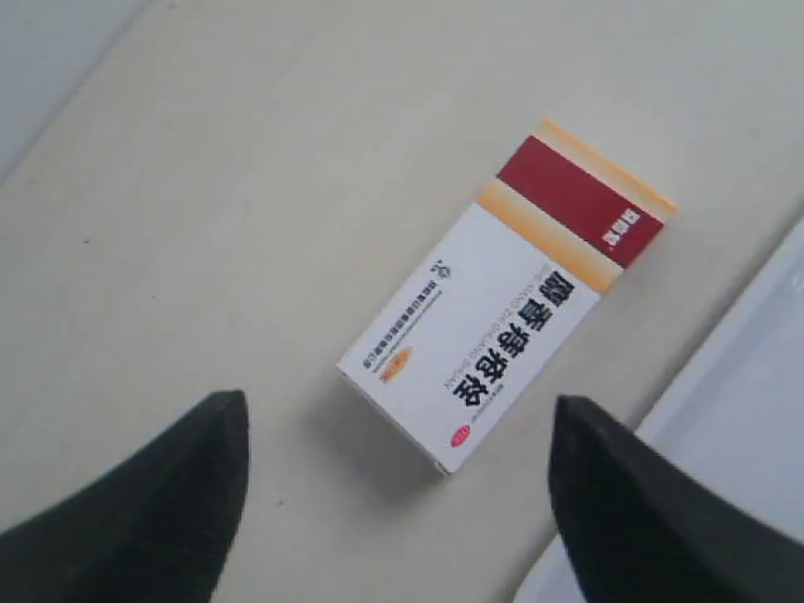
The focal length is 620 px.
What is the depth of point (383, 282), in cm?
27.4
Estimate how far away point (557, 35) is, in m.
0.274
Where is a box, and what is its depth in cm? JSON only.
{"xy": [503, 303], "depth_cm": 22.6}
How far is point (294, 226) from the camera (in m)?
0.293
